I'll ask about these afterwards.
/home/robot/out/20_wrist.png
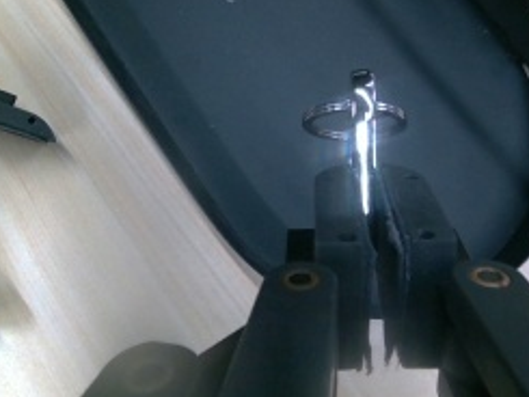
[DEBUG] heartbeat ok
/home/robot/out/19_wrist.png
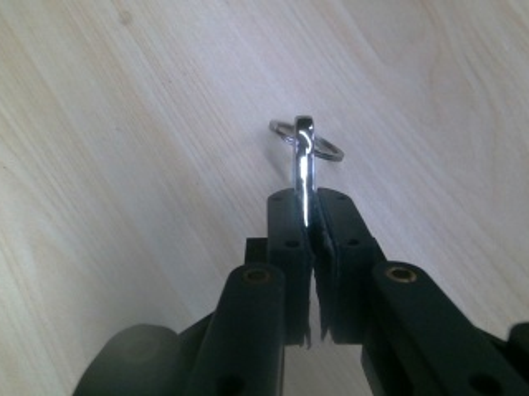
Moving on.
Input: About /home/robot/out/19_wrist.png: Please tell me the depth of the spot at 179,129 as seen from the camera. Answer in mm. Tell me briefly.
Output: It's about 149 mm away.
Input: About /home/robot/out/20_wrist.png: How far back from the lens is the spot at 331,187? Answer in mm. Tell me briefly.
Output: Its depth is about 98 mm.
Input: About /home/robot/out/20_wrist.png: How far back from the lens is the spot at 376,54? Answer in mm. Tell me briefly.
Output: I'd say 203 mm.
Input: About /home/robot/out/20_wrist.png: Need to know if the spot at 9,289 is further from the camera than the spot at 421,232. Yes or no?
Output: Yes
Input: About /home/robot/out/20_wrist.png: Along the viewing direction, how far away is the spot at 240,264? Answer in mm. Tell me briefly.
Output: I'd say 203 mm.
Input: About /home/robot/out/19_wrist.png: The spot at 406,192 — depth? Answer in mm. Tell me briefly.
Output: Estimated at 145 mm.
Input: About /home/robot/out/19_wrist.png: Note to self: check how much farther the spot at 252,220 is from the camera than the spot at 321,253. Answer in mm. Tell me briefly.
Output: About 57 mm further away.
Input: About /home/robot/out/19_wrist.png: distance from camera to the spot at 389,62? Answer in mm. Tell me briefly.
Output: Depth: 149 mm.
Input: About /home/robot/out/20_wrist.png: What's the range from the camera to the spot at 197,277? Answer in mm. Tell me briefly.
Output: Approximately 205 mm.
